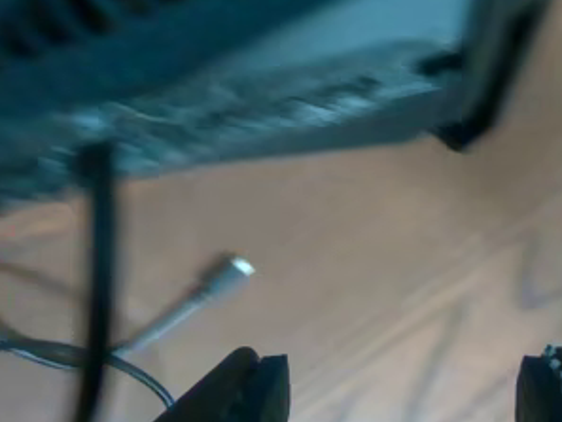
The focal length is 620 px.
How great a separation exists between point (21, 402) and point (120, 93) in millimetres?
315

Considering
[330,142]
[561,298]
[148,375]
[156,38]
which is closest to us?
[156,38]

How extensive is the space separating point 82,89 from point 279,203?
341mm

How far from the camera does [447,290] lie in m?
0.433

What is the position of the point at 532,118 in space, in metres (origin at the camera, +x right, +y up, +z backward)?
(0.216, 0.079, -0.499)

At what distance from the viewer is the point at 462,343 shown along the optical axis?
1.392ft

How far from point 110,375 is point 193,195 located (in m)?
0.113

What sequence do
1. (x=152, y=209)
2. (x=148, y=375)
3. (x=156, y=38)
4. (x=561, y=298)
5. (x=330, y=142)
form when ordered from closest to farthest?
(x=156, y=38) < (x=330, y=142) < (x=148, y=375) < (x=152, y=209) < (x=561, y=298)

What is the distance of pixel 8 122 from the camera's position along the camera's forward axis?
8.0 centimetres

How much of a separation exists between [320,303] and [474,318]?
0.380 ft

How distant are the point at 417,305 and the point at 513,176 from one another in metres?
0.142

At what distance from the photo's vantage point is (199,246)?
15.66 inches

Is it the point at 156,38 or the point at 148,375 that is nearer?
the point at 156,38

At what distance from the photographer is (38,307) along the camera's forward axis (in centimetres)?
36.7

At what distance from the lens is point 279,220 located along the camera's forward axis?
1.364 ft

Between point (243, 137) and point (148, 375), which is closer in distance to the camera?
point (243, 137)

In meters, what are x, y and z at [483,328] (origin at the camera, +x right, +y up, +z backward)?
(0.146, -0.086, -0.432)

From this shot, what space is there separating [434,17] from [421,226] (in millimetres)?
373

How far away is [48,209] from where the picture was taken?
0.382 meters

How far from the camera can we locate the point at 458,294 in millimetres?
434

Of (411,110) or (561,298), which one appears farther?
(561,298)

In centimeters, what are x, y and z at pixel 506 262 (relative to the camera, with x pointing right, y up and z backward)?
(17.2, -4.0, -45.2)

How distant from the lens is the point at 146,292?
0.383 m
